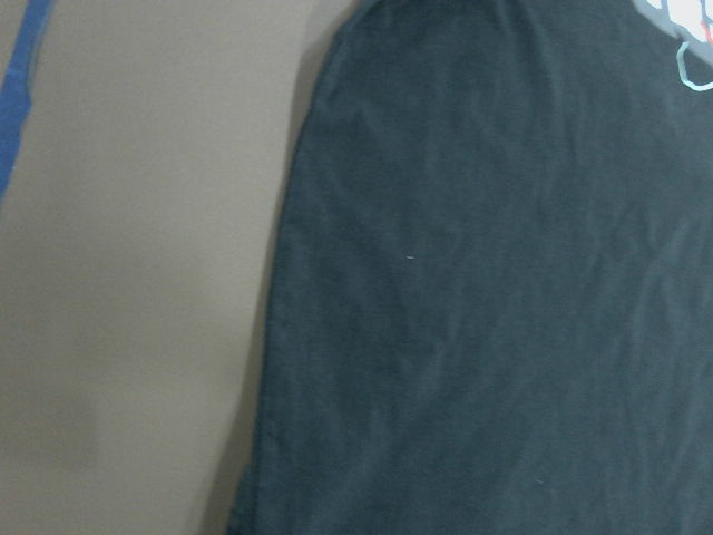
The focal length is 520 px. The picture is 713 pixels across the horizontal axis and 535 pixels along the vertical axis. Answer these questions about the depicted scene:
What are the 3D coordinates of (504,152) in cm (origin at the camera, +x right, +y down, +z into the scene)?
(7.8, -6.3, 27.6)

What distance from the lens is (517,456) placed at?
0.868 ft

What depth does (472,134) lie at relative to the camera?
26.7cm

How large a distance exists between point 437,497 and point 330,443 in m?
0.06

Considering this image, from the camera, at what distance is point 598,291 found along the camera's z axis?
303 mm

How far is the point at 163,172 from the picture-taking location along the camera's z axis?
0.20 meters

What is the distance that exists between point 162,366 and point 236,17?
144mm

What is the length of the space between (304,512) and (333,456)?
2.4 cm

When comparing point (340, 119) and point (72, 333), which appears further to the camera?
point (340, 119)

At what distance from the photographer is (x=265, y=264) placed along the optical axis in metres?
0.21

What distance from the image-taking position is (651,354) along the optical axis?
0.32 m

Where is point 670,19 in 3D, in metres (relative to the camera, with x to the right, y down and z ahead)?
(0.216, -0.173, 0.355)

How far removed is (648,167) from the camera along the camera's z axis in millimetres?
331

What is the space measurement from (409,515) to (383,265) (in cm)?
11.2

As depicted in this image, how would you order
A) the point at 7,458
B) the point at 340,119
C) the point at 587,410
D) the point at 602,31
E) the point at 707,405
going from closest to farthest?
the point at 7,458 < the point at 340,119 < the point at 587,410 < the point at 602,31 < the point at 707,405

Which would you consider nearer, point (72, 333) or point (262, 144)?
point (72, 333)

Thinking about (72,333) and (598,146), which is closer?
(72,333)

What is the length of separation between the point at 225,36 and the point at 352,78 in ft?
0.19

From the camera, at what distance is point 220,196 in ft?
0.68

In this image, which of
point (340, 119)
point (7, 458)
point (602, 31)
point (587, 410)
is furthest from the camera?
point (602, 31)

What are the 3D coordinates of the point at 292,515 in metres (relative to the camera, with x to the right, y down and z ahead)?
(-0.026, 0.098, 0.208)

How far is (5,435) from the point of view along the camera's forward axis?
170mm

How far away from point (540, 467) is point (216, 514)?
0.548ft
